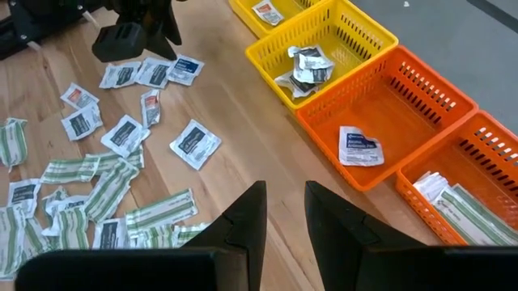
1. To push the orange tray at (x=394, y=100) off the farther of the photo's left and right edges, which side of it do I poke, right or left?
right
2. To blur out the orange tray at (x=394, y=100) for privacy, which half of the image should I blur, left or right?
right
